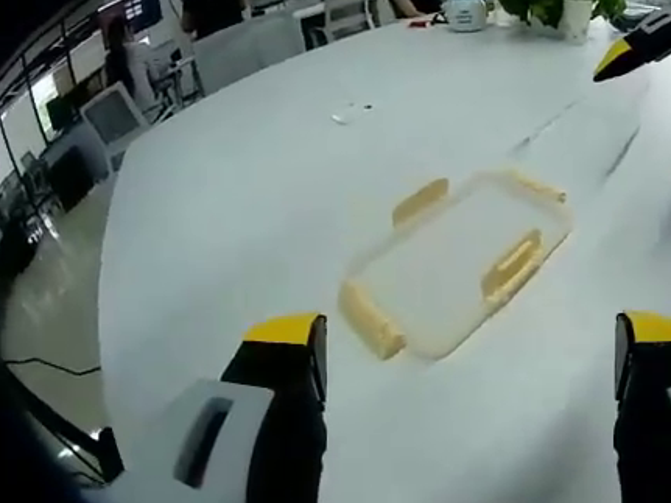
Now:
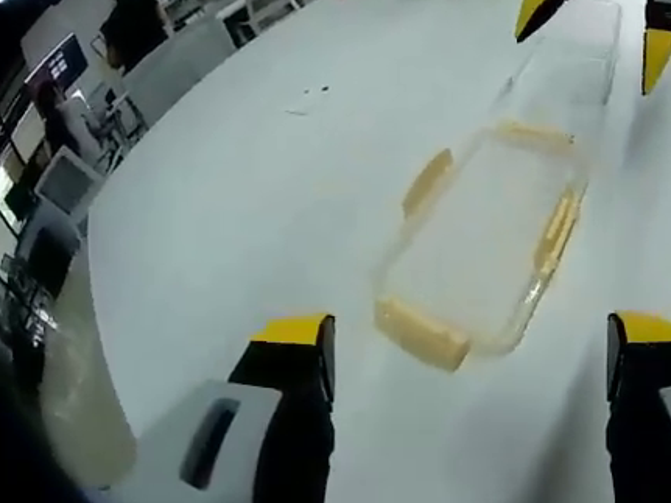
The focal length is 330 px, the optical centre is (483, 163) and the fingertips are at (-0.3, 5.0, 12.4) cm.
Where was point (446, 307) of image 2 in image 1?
[399, 306]
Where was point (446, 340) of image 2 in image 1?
[383, 330]
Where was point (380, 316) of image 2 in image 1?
[342, 297]
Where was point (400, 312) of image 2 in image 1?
[358, 297]
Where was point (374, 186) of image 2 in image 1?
[380, 196]
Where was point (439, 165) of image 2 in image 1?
[435, 192]
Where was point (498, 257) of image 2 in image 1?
[459, 279]
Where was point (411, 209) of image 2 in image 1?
[400, 220]
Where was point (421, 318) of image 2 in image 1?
[371, 307]
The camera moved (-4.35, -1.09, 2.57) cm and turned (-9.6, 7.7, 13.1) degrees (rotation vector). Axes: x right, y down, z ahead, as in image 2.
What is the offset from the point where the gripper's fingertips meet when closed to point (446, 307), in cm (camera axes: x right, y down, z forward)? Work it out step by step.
In image 1: (399, 306)
Lens distortion: noticeable, but triangulation still works here
Without the rotation = (399, 306) rotated by (9.6, -7.7, -13.1) degrees = (385, 268)
Shift in x = 385 - 446 = -61 px
Pixels from centre = 385 - 483 = -98 px
Depth = (focal length * move right - pixels from centre * move ahead) / shift = (330 * (-4.35) - (-98) * 2.57) / (-61) = (-1435.5 - (-251.86)) / (-61) = -1183.64 / (-61) = 19.4 cm
Right of the camera: about -2.3 cm
Down from the camera: about 9.1 cm
Offset = (right, down, depth) - fingertips = (-2.3, 9.1, 19.4) - (-0.3, 5.0, 12.4) = (-2.0, 4.1, 7.0) cm
Between the fingers? no
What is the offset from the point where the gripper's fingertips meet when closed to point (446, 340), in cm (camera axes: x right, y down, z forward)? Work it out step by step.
In image 1: (383, 330)
Lens distortion: noticeable, but triangulation still works here
Without the rotation = (383, 330) rotated by (9.6, -7.7, -13.1) degrees = (376, 293)
Shift in x = 376 - 446 = -70 px
Pixels from centre = 376 - 483 = -107 px
Depth = (focal length * move right - pixels from centre * move ahead) / shift = (330 * (-4.35) - (-107) * 2.57) / (-70) = (-1435.5 - (-274.99)) / (-70) = -1160.51 / (-70) = 16.6 cm
Right of the camera: about -2.1 cm
Down from the camera: about 9.9 cm
Offset = (right, down, depth) - fingertips = (-2.1, 9.9, 16.6) - (-0.3, 5.0, 12.4) = (-1.8, 4.9, 4.2) cm
Between the fingers? no
